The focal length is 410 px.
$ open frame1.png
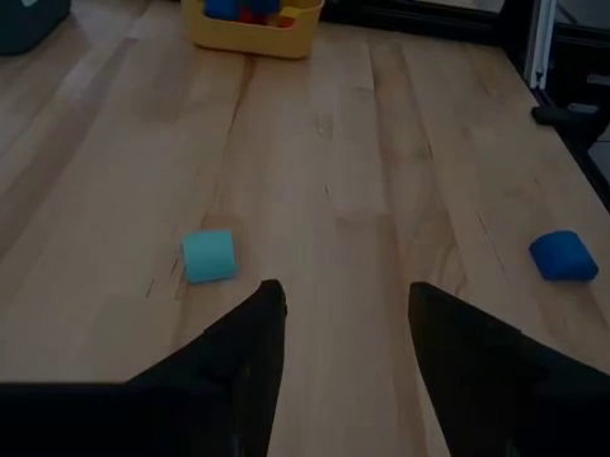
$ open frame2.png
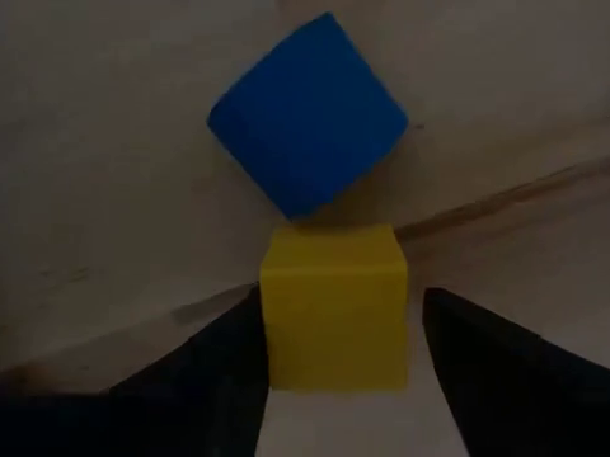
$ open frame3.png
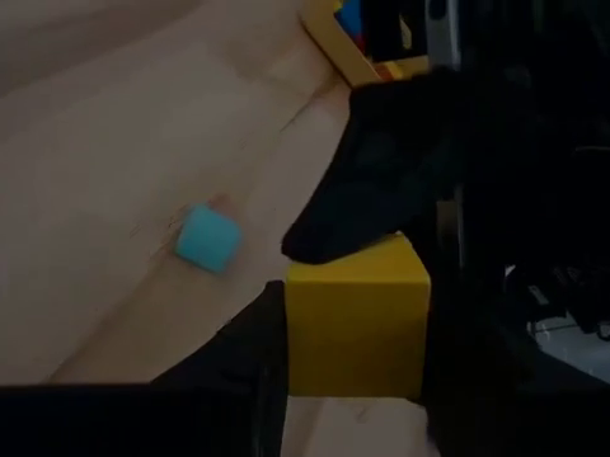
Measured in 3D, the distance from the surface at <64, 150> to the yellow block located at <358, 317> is 20.3 centimetres.
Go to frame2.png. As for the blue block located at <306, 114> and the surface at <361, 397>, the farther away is the surface at <361, 397>.
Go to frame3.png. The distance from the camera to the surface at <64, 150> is 21.9 centimetres.
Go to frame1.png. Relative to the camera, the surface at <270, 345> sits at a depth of 8.2 centimetres.
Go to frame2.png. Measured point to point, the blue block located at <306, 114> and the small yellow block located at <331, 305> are 3.7 centimetres apart.
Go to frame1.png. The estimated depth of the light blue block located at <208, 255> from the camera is 25.1 centimetres.
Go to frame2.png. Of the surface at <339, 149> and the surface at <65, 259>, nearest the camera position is the surface at <339, 149>.
